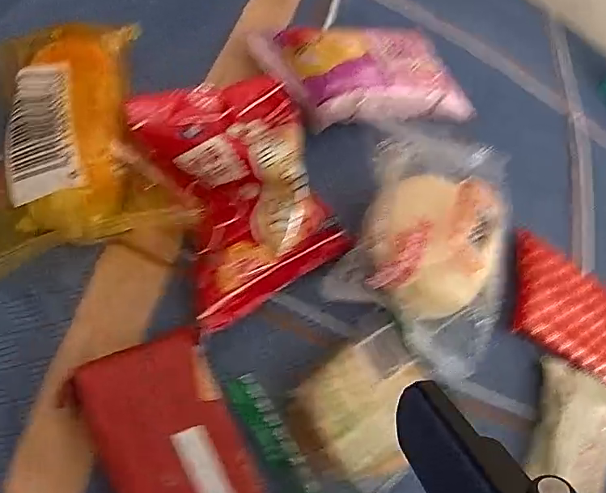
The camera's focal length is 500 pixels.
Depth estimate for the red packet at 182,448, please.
It's about 13.4 centimetres away.

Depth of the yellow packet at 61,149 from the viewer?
Roughly 13.6 centimetres.

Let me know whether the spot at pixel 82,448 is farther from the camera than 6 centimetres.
Yes.

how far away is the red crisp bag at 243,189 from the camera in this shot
That's 16.4 centimetres.

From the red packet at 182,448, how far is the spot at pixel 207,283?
The distance is about 5.5 centimetres.

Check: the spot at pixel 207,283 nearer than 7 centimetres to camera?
No.

